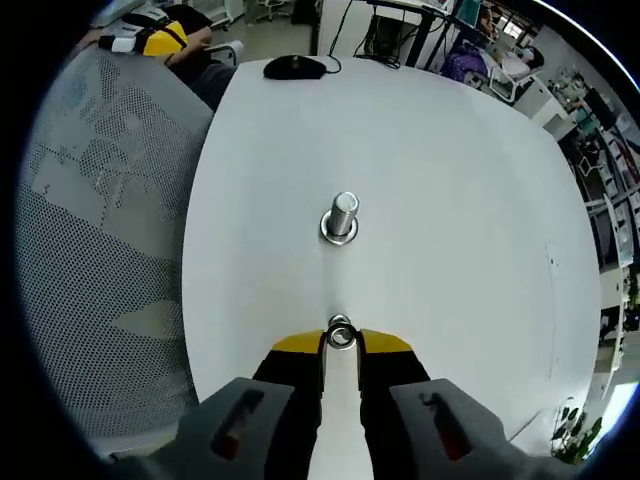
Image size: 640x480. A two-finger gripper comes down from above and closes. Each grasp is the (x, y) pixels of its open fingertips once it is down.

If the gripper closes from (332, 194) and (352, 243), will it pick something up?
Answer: Yes

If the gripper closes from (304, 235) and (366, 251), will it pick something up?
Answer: No

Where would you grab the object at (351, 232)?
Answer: [[317, 212], [363, 228]]

